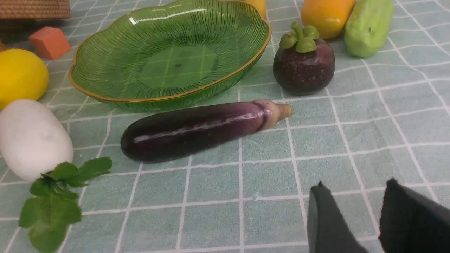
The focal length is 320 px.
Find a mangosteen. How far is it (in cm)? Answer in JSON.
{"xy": [303, 60], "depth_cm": 31.5}
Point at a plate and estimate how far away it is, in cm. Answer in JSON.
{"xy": [178, 49], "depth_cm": 46.3}
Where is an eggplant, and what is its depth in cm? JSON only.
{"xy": [169, 135], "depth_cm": 28.5}
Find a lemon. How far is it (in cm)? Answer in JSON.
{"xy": [24, 72], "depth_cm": 38.1}
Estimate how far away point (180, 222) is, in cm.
25.5
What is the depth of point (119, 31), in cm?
47.2
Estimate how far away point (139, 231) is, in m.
0.255
